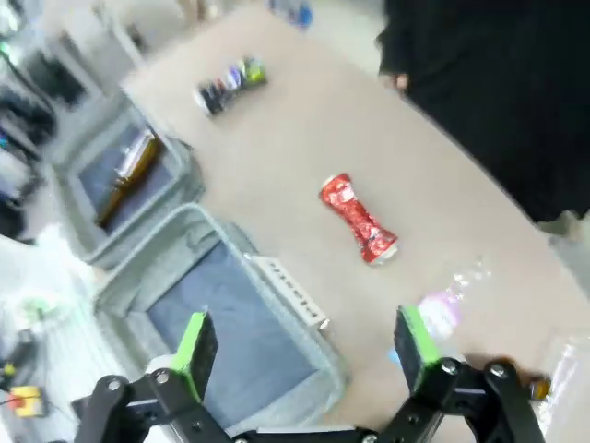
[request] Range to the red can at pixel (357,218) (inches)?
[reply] 16.3 inches
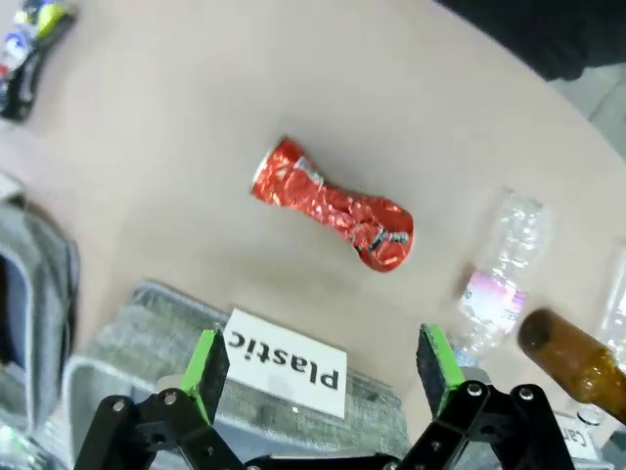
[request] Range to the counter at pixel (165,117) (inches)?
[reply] 10.7 inches
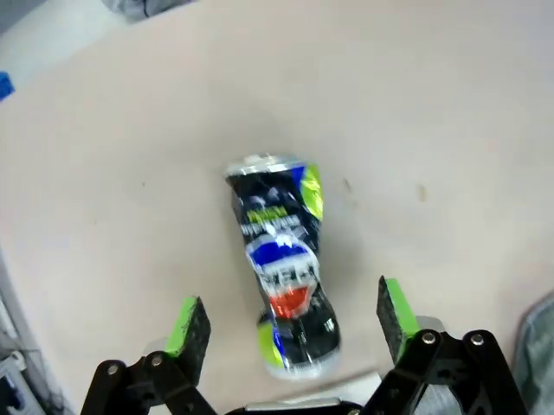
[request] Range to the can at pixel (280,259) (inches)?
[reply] 6.8 inches
